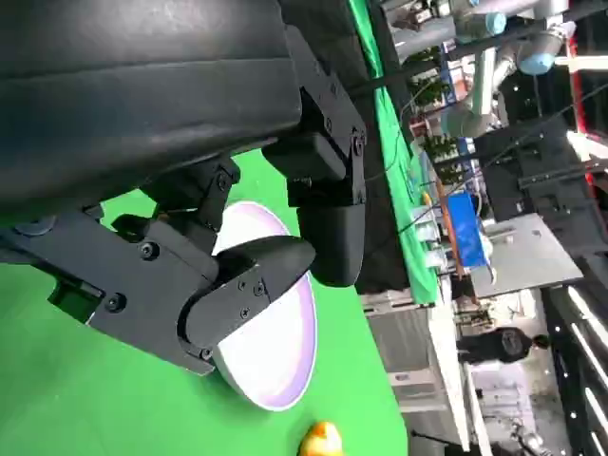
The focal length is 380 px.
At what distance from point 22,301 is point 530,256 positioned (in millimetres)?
1633

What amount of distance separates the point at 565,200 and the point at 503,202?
0.33 meters

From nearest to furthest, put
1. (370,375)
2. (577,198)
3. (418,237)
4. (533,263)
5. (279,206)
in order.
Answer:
(279,206) → (370,375) → (418,237) → (533,263) → (577,198)

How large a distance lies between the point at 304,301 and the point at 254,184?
0.15 meters

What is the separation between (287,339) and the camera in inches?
16.13

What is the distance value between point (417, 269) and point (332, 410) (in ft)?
2.32

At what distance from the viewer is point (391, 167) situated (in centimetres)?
106.1

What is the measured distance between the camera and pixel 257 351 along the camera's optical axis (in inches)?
14.09

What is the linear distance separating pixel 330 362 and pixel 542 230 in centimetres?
144.2

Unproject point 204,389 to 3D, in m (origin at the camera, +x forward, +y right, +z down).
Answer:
(0.291, -0.082, 0.125)

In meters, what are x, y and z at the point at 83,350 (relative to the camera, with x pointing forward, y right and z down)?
(0.212, -0.130, 0.069)

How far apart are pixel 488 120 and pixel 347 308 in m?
1.33

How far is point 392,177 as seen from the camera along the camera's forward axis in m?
1.06

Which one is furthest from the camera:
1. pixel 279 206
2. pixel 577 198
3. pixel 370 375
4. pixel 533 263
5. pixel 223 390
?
pixel 577 198

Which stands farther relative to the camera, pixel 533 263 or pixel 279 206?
pixel 533 263

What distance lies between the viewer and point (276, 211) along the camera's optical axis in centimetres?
48.9

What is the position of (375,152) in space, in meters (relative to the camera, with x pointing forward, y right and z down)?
(1.038, 0.184, -0.214)

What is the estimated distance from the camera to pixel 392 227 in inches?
43.16

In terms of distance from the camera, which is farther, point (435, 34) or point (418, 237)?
point (435, 34)

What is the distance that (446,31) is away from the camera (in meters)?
1.49

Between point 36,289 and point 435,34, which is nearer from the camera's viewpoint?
point 36,289

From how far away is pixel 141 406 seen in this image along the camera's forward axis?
237mm

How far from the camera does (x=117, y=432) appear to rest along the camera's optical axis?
21.9 centimetres
